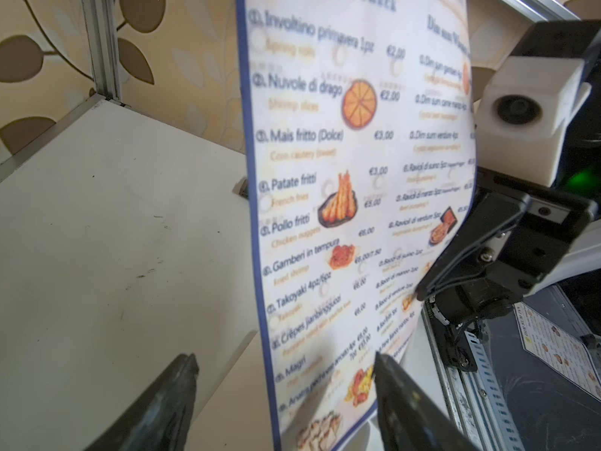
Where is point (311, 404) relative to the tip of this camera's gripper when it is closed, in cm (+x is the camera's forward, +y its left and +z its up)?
(1.1, -1.1, -2.0)

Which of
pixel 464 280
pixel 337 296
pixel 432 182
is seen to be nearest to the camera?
pixel 337 296

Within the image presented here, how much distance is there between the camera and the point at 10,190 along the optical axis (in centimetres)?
31.2

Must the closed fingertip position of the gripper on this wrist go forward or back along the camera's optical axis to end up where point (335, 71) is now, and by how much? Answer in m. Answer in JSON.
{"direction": "back", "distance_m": 0.021}

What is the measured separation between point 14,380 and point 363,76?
0.37m

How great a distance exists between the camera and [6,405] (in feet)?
0.70

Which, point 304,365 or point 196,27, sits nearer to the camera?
point 304,365

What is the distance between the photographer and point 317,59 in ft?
0.23

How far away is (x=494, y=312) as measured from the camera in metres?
0.43

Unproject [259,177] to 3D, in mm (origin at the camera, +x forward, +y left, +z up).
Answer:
(67, 11, 12)

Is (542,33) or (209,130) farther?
(209,130)

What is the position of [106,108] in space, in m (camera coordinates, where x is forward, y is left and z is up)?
(0.467, 0.381, 0.216)

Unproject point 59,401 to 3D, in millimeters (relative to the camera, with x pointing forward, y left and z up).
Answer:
(228, 235, -160)

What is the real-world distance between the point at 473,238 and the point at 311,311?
0.439 ft

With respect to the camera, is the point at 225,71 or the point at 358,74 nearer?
the point at 358,74

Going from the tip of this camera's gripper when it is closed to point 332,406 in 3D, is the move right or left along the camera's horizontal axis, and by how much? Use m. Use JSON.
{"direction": "right", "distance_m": 0.021}

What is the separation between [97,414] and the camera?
0.771ft

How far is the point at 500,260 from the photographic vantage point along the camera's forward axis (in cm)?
20.0

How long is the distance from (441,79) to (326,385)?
0.442ft

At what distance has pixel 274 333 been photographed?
0.09 m

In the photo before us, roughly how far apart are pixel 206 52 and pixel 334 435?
0.60 meters

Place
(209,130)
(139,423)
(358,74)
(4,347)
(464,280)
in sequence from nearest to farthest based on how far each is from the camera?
(139,423)
(358,74)
(464,280)
(4,347)
(209,130)

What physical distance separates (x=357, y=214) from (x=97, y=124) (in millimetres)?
547

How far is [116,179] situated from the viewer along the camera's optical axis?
389 mm

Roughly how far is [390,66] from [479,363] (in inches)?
22.66

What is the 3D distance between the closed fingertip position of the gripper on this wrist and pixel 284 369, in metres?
0.004

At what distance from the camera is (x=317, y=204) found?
8.4cm
